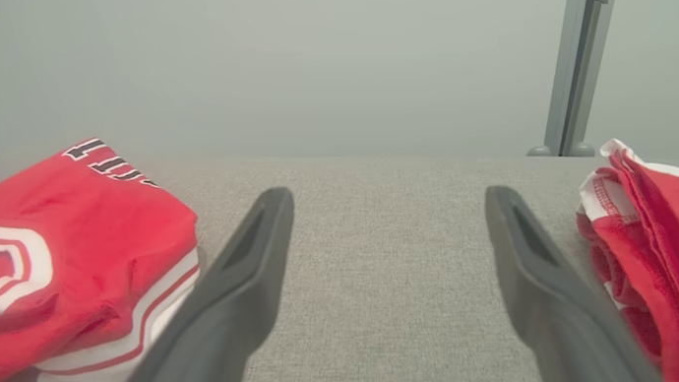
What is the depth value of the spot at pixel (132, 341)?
Approximately 23.8 centimeters.
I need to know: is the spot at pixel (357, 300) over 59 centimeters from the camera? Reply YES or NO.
NO.
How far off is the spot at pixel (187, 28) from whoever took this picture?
Approximately 72.2 centimeters.
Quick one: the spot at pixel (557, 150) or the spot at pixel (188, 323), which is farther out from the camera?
The spot at pixel (557, 150).
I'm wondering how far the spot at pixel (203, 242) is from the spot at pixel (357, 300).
Approximately 12.6 centimeters.
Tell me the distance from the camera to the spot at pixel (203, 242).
Approximately 35.8 centimeters.
